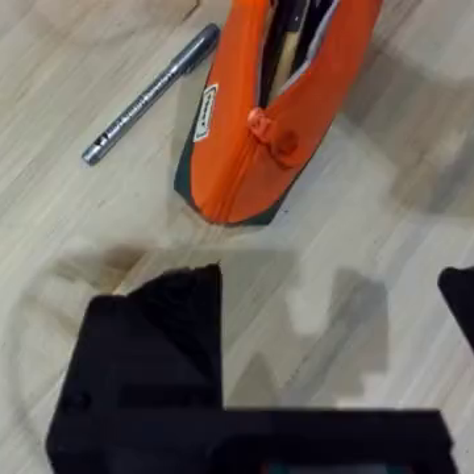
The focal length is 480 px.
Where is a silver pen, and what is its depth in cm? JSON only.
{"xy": [150, 96], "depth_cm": 35.6}
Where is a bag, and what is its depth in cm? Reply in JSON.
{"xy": [258, 119], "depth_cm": 26.6}
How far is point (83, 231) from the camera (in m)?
0.343
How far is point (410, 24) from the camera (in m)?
0.389
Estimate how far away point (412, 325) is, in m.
0.359
